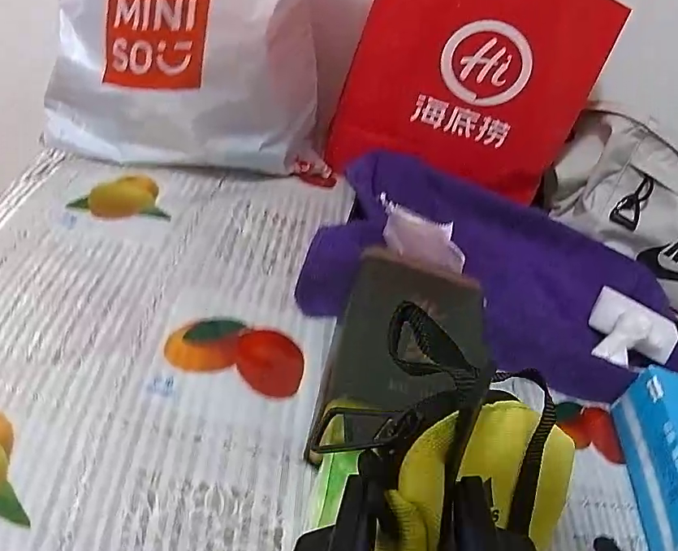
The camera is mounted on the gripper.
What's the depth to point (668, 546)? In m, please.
Along the camera's viewing axis, point (668, 546) is 0.220 m out.
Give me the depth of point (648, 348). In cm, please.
The estimated depth of point (648, 348) from the camera is 35.7 cm.
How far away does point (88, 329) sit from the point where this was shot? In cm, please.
Along the camera's viewing axis, point (88, 329) is 27.1 cm out.
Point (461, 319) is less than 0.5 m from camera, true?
yes
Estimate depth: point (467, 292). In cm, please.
The z-distance from the camera to point (467, 292) is 28.6 cm.
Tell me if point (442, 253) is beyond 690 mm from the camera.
no
